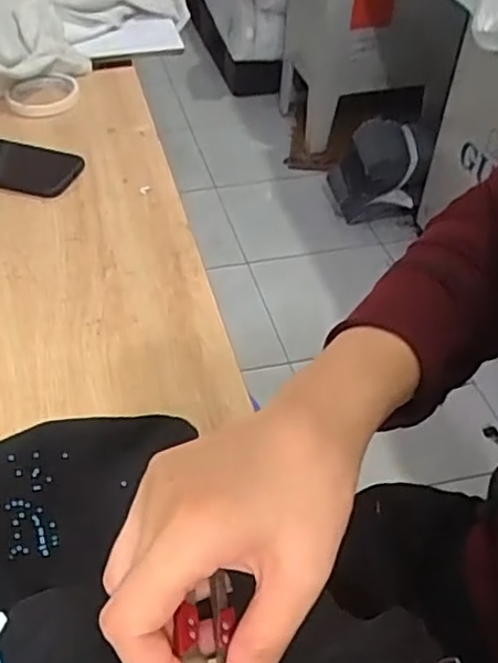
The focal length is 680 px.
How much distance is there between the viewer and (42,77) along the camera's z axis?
884 mm

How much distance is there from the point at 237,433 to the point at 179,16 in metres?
1.009

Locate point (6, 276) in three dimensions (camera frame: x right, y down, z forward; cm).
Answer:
(-22.5, -5.0, 61.4)

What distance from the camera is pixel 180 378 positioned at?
0.531 metres

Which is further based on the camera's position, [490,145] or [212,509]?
[490,145]

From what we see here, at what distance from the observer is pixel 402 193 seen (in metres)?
1.958

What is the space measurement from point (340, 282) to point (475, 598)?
1500 millimetres

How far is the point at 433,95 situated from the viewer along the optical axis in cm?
227.0

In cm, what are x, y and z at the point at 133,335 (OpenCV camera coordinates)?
(-9.9, 0.4, 56.8)

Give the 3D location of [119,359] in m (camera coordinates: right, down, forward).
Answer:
(-0.106, 0.024, 0.545)

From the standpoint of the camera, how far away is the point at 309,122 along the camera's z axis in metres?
2.214

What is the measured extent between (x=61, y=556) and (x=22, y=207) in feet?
1.330

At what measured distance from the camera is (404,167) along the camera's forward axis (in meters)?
1.900

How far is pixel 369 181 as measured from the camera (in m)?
1.897

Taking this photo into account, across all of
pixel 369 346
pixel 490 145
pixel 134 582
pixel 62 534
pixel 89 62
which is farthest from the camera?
pixel 490 145

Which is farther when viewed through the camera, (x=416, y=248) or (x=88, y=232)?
(x=88, y=232)

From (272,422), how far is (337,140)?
2093 mm

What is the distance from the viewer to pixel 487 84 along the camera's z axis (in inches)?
62.35

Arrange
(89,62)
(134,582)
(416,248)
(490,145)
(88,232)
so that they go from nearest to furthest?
(134,582) → (416,248) → (88,232) → (89,62) → (490,145)

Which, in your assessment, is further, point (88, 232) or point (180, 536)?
point (88, 232)

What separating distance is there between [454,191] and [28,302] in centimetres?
139.6

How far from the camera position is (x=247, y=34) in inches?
93.07

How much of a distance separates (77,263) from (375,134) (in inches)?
53.87
